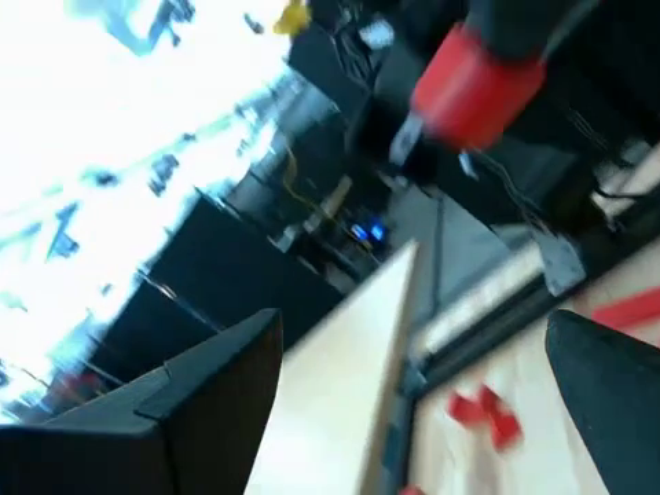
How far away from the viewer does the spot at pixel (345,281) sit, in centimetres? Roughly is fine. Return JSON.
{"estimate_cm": 435}
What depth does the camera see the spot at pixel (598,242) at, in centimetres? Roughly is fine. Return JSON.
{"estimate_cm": 51}
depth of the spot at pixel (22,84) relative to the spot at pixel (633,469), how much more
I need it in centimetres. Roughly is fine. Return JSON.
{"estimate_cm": 322}
